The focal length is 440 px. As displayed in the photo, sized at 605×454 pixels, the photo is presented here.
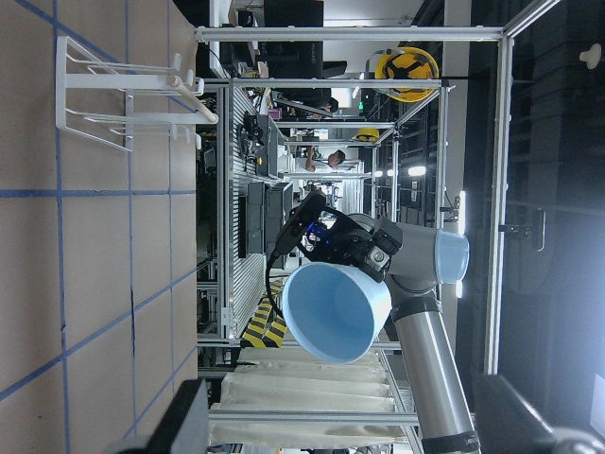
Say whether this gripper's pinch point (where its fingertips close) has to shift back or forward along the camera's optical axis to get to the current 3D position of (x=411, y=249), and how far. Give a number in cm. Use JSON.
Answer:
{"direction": "forward", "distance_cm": 41.9}

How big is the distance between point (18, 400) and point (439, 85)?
1.781 meters

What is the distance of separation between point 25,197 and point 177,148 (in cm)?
62.0

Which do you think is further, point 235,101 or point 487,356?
point 235,101

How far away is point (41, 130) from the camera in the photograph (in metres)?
0.586

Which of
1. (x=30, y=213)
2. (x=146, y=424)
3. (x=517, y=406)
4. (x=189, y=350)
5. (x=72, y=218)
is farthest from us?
(x=189, y=350)

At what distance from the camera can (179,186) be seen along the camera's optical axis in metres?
1.175

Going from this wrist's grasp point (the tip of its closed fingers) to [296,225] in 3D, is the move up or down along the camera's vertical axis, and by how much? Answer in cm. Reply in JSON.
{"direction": "up", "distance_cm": 6.1}

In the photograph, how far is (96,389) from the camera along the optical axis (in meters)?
0.747

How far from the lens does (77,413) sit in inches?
27.13

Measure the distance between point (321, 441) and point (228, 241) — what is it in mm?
1011

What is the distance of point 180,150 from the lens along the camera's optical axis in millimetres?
1179

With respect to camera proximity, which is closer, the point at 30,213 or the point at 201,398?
the point at 201,398

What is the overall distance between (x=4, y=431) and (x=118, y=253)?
0.364 metres

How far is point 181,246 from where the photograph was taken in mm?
1203

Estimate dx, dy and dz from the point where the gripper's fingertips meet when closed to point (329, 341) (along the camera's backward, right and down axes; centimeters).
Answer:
(-27.9, 1.2, 5.6)

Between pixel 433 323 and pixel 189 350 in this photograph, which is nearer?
pixel 433 323

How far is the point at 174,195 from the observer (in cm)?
114.1

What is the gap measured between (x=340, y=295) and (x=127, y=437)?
66.6 cm

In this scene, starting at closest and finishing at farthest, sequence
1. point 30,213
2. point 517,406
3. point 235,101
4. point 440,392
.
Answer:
1. point 517,406
2. point 30,213
3. point 440,392
4. point 235,101

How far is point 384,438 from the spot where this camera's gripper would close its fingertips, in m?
2.077

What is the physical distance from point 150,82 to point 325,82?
1.329 meters

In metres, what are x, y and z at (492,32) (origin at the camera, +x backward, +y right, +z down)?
(-1.226, 0.526, -0.550)

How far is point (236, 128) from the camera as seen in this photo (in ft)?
6.422

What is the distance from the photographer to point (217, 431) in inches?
78.61

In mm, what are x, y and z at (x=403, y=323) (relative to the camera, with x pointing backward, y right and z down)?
(-664, 149, 143)

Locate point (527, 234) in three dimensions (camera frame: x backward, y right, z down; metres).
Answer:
(-1.281, 0.648, 0.016)
